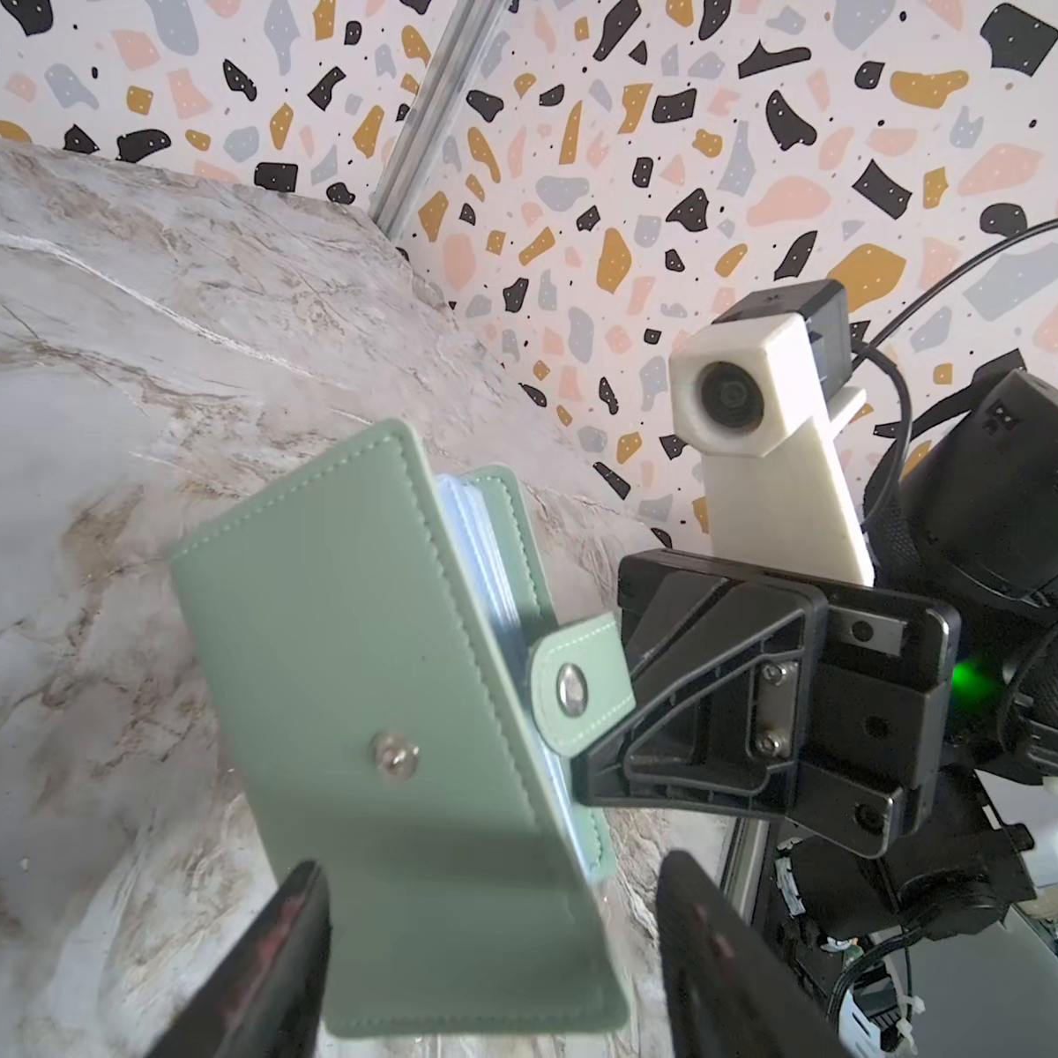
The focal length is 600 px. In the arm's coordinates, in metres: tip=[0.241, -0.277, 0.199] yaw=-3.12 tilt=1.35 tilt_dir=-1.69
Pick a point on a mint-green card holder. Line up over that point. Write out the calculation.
Mint-green card holder: at (382, 733)
Going straight down, the gripper lands at: (393, 964)
Gap right in the image ≈ -0.019 m
Gap up in the image ≈ 0.024 m
Image right, in the arm's axes = (cos(yaw), sin(yaw)) = (cos(-3.12), sin(-3.12)) = (-1.000, -0.022)
Image up, in the arm's axes = (-sin(yaw), cos(yaw)) = (0.022, -1.000)
Move = gap right × image right + gap up × image up = -0.019 × (-1.000, -0.022) + 0.024 × (0.022, -1.000) = (0.020, -0.024) m
New position = tip + move = (0.241, -0.277) + (0.020, -0.024) = (0.261, -0.301) m
Length of the move = √(0.020² + (-0.024)²) = 0.031 m
Lined up before the move (within 0.02 m)? 0.031 ≥ 0.02, so no
